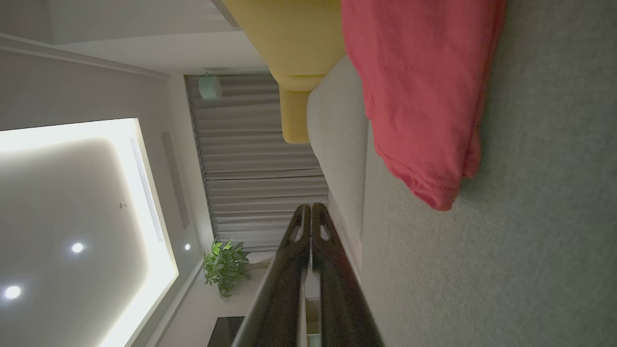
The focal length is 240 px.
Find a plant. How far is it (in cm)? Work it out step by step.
Pixel: (225, 260)
Edge pixels: (209, 284), (242, 245)
Size in the image = √((242 - 209)² + (284 - 245)²) = 51 px
True size ≈ 71.1 cm
Depth = focal length × true size / size in the image = 240 × 71.1 / 51 = 334.6 cm
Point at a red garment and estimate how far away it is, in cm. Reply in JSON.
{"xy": [421, 44], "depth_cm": 15.0}
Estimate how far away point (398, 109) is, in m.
0.186
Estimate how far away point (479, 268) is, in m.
0.149
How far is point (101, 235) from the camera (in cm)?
219.4
